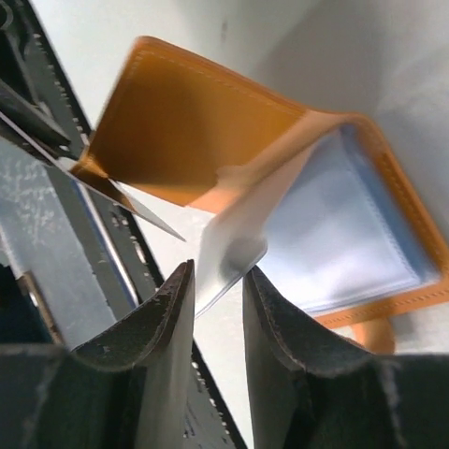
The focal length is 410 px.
how far is the hand from the wallet located at <196, 131> at the finger tips
In m, please. Round it. Just the number.
0.05
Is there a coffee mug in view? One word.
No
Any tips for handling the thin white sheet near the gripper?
Pinch it lightly and pull slowly so it doesn't crease or tear.
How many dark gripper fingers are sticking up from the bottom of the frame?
There are two dark gripper fingers.
